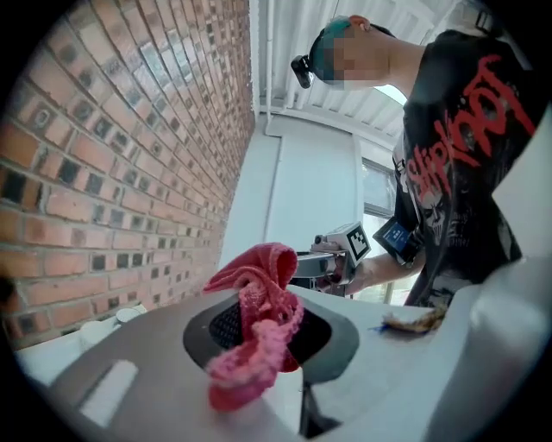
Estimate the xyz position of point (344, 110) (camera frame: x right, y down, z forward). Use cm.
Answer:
(91.9, -150.6, 139.4)

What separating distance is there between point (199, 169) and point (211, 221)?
39.3 centimetres

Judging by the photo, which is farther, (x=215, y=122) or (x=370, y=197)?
(x=370, y=197)

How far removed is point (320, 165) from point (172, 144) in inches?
54.87

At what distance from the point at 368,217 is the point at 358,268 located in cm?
183.4

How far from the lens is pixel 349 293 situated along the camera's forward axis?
0.668 ft

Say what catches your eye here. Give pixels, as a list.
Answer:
- pink cloth (257,297)

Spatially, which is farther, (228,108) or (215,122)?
(228,108)

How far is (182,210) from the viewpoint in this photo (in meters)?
0.537

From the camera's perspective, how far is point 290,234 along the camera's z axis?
1.242 meters

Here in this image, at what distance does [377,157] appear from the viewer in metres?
1.656

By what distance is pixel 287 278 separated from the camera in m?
0.092

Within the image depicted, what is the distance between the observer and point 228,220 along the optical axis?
121.7 centimetres

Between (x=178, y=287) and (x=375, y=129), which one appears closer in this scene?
(x=178, y=287)

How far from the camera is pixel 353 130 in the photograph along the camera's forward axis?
4.729ft

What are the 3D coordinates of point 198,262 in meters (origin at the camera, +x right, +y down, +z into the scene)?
(-0.523, 0.289, 0.757)

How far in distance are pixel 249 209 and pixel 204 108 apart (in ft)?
2.969

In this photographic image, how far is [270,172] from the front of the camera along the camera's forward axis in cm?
134.7
